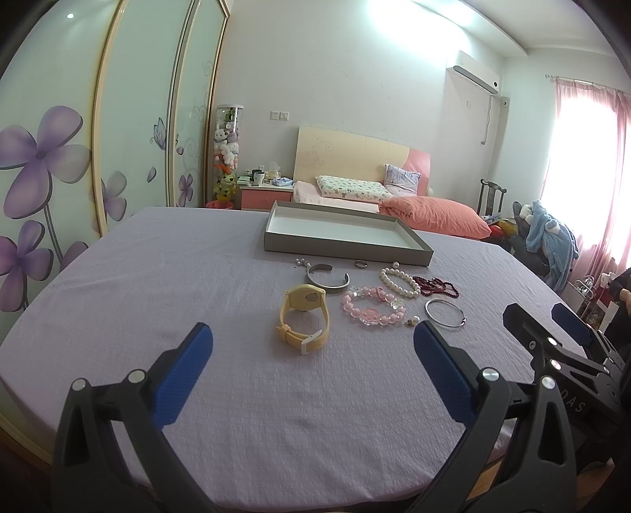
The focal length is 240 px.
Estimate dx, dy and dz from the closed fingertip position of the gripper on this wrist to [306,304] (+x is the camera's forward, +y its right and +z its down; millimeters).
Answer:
(157, -9, 21)

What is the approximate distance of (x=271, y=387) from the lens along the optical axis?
195mm

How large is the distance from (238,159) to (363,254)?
216.8 centimetres

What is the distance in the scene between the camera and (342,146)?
221.4 centimetres

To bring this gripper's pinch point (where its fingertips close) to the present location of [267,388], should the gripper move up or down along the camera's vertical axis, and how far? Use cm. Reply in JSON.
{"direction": "down", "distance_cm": 8.3}

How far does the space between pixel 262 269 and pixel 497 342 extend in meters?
0.384

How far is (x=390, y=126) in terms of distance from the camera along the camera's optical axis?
7.303ft

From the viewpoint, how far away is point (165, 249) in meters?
0.374

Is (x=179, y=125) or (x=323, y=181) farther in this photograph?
(x=323, y=181)

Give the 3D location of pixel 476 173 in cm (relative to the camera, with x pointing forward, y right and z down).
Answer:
(259.6, 218.0, -112.5)

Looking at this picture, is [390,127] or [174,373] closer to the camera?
[174,373]

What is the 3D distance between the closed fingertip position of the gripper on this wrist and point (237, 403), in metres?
0.120

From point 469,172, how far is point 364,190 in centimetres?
177.3

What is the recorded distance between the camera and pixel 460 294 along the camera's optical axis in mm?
381

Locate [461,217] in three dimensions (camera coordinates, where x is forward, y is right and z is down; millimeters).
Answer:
(1376, 969, -262)

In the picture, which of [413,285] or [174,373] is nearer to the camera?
[174,373]

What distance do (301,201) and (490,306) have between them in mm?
1627

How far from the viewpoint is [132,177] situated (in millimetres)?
925

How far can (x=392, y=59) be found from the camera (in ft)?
6.041

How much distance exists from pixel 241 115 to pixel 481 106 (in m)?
2.955

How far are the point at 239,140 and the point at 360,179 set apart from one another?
50.34 inches

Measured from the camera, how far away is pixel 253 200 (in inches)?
81.09

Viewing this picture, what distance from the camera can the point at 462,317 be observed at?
320 millimetres

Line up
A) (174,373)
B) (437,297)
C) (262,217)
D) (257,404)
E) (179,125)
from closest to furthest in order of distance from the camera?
(174,373), (257,404), (437,297), (262,217), (179,125)

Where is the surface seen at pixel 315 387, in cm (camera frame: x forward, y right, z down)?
(20.2, 0.1, 12.0)

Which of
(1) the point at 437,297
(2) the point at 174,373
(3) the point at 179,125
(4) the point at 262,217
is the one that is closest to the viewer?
(2) the point at 174,373

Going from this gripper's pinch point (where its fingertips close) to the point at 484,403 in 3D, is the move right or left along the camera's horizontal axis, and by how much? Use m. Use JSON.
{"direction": "right", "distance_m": 0.052}
